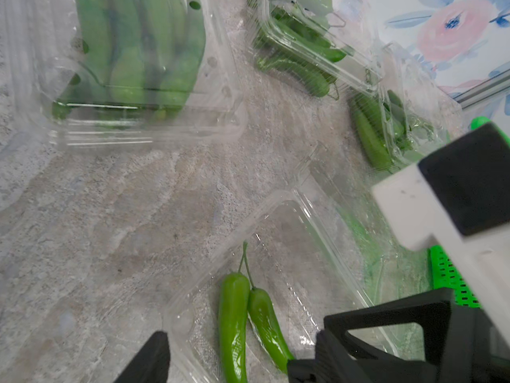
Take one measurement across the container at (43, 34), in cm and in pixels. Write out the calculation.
Real span ≈ 18.7 cm
Edge pixels: (6, 47), (226, 38)
Apparent span = sqrt((226 - 6)^2 + (47 - 38)^2) = 220 px
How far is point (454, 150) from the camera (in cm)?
9.3
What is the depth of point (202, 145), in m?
0.24
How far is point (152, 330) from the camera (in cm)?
17.8
